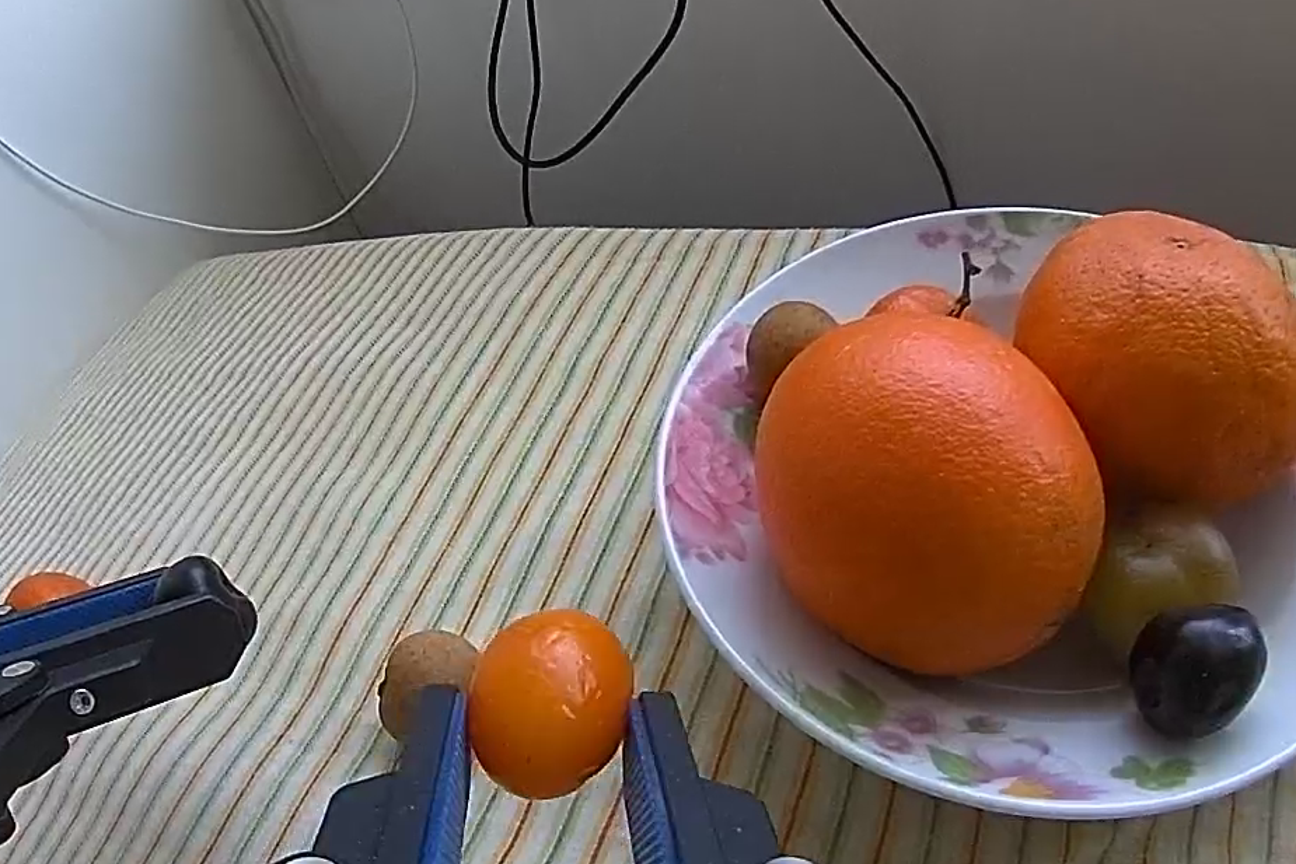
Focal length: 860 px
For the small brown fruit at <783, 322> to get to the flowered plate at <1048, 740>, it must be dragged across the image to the right.
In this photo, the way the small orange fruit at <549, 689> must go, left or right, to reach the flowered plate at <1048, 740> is right.
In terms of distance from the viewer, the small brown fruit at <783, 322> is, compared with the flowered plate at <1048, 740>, farther.
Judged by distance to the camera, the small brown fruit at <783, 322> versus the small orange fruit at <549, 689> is farther.
